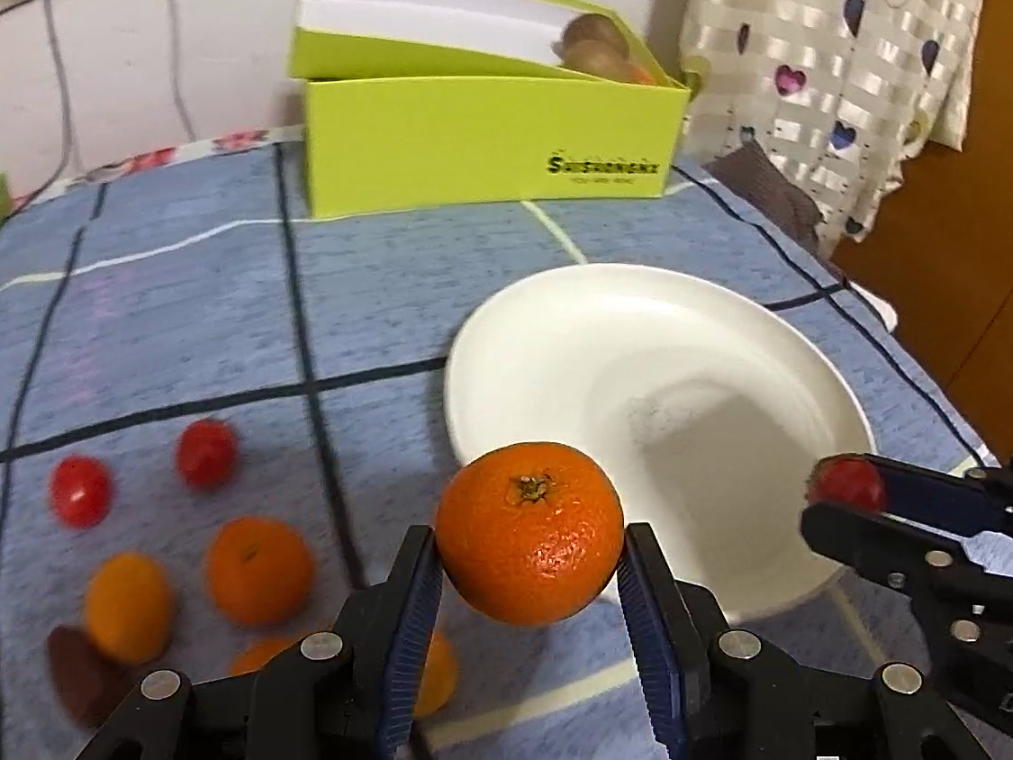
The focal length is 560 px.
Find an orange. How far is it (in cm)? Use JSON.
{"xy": [529, 531], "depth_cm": 10.3}
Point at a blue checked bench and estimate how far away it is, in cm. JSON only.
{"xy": [169, 288], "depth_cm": 26.7}
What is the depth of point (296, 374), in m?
0.238
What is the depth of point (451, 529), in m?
0.109
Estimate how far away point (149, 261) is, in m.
0.282
